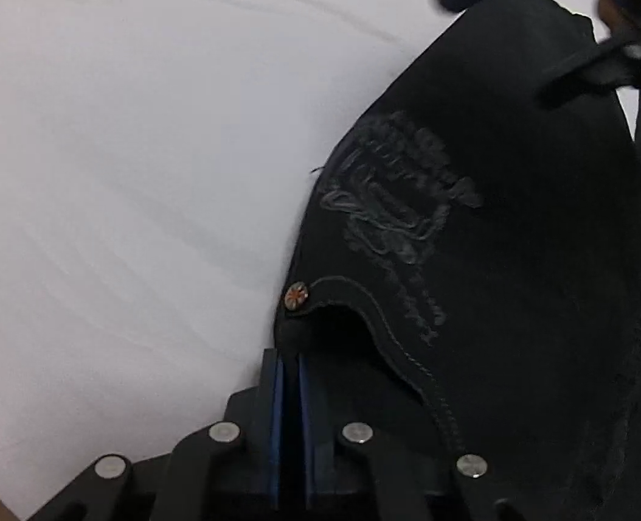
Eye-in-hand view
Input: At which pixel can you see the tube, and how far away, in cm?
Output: no tube visible
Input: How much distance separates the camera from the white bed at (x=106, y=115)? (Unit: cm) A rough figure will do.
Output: about 15 centimetres
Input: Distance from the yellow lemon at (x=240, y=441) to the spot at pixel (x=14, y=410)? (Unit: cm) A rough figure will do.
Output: can't see any yellow lemon
